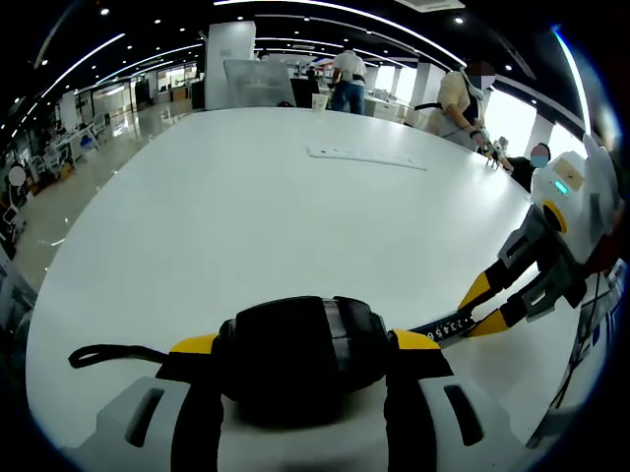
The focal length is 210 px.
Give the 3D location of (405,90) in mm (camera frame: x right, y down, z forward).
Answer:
(2803, -4391, 4496)

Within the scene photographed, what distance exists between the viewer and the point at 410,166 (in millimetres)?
454

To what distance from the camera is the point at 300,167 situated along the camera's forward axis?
1.170ft

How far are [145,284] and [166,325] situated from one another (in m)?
0.056

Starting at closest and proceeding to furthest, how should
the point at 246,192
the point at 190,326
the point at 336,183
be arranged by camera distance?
the point at 190,326
the point at 246,192
the point at 336,183

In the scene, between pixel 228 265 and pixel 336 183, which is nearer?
pixel 228 265

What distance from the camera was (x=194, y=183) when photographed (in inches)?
11.38

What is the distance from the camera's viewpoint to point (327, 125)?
631 millimetres

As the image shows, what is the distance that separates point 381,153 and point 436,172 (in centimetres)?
16.6

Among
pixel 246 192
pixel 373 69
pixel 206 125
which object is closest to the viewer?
pixel 246 192

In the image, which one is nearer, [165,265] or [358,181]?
[165,265]

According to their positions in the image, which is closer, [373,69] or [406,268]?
[406,268]

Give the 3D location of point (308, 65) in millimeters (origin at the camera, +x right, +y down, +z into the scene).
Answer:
(-34, -4611, 4069)

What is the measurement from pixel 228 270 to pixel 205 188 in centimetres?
16.5

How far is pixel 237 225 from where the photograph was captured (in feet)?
0.760

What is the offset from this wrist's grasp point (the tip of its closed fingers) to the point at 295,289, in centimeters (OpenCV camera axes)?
(-1.6, -1.4, 6.7)

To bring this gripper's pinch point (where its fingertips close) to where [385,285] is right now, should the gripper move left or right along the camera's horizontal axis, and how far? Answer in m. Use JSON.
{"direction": "right", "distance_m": 0.072}

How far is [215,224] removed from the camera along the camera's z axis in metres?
0.229

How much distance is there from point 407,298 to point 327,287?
0.270 feet

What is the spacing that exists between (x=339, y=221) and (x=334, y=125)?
53.9 centimetres

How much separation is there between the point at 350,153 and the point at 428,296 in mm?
361

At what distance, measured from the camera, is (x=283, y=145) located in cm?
43.4

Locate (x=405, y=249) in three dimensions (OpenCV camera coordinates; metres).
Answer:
(0.116, 0.011, 0.236)

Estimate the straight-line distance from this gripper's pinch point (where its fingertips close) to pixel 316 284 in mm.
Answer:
75

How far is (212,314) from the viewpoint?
15.3 cm

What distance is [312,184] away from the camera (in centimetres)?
31.7

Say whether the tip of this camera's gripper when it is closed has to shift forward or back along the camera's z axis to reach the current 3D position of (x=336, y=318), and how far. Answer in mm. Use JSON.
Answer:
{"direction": "back", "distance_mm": 41}
